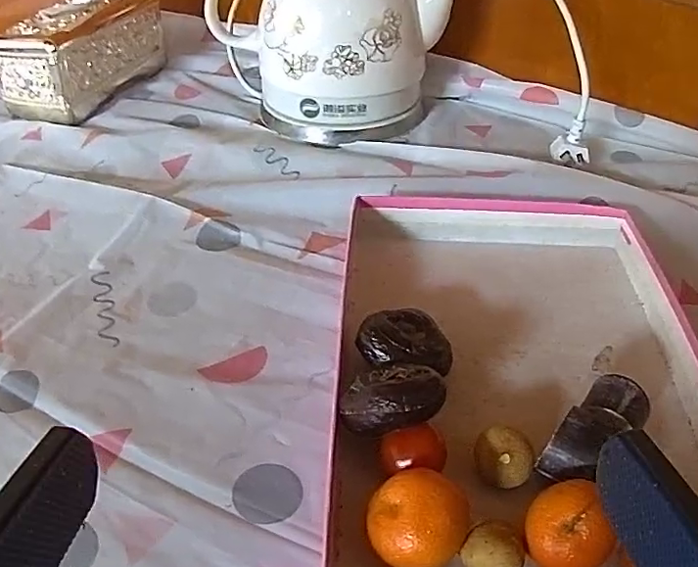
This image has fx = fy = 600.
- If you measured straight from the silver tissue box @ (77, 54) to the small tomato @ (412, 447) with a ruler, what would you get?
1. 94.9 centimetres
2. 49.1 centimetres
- 2.
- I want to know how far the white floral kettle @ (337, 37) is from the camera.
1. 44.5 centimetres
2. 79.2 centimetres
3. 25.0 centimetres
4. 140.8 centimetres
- 1.
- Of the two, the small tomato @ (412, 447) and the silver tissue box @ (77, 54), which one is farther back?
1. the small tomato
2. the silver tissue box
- 2.
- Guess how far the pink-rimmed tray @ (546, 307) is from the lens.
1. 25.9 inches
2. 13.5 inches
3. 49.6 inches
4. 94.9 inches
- 2.
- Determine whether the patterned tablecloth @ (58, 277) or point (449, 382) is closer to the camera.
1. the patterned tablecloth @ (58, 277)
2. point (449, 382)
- 2.
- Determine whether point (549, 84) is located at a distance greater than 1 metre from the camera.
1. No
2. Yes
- 1.
